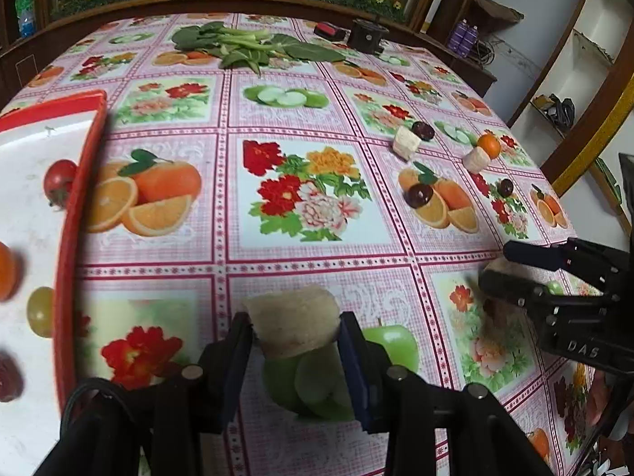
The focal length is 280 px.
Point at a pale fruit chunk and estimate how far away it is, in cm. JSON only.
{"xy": [292, 323], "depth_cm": 10.6}
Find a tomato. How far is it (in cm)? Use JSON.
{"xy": [60, 176], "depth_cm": 11.9}
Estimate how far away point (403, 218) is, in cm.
19.2
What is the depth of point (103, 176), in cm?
15.9
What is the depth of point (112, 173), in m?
0.16
